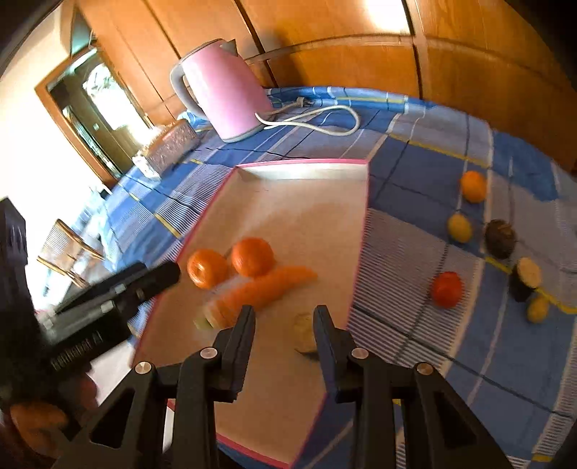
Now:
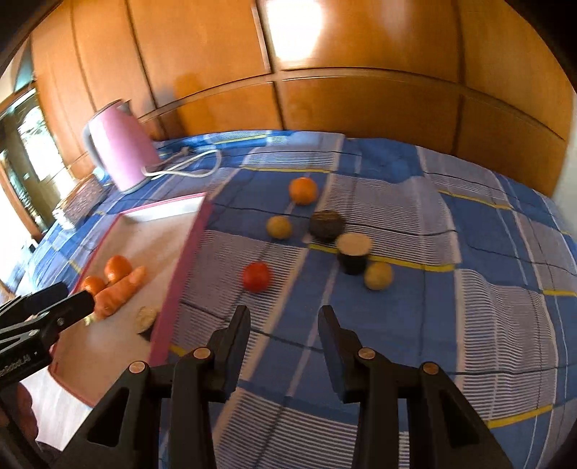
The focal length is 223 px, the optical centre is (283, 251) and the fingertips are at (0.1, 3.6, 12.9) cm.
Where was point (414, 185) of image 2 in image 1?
[557, 209]
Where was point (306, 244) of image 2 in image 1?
[482, 254]
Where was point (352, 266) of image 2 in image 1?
[518, 291]
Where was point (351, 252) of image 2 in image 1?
[529, 282]
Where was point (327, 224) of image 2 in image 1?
[506, 240]
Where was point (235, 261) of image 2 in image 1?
[413, 260]
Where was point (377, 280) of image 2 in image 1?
[536, 315]
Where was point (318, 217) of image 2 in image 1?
[500, 229]
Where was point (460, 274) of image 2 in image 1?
out of view
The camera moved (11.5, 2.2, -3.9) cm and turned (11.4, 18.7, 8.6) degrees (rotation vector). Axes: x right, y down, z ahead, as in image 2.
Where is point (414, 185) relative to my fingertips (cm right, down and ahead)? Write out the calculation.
In image 1: (557, 209)
Lens distortion: too large to triangulate
Depth by eye ≈ 27.1 cm
Right of the camera ≈ 18.8 cm
Down from the camera ≈ -9.6 cm
Offset = (right, down, depth) − fingertips = (18.8, -9.6, 27.1) − (0.1, 3.6, 12.9) = (18.7, -13.2, 14.2) cm
Between the fingers? no
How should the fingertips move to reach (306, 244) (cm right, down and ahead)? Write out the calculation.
In image 1: (482, 254)
Lens distortion: too large to triangulate
Depth by eye ≈ 25.0 cm
Right of the camera = (x − centre x) × depth ÷ focal length = (306 − 283) × 25.0 ÷ 223 = 2.6 cm
Down from the camera = (y − centre y) × depth ÷ focal length = (244 − 251) × 25.0 ÷ 223 = -0.8 cm
Offset = (right, down, depth) − fingertips = (2.6, -0.8, 25.0) − (0.1, 3.6, 12.9) = (2.5, -4.4, 12.1) cm
Between the fingers? no
